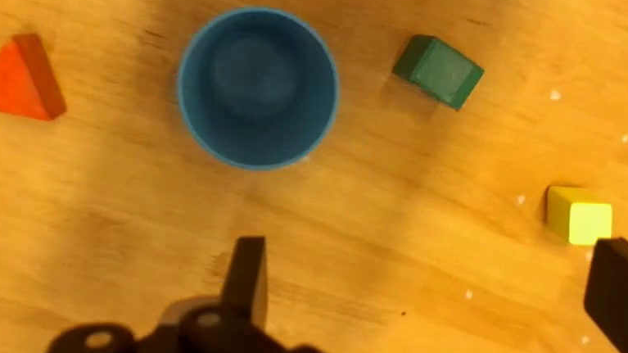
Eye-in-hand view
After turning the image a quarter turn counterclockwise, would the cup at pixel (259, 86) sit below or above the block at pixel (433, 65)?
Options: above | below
below
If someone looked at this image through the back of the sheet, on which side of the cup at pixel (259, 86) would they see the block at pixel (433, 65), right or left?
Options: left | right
left
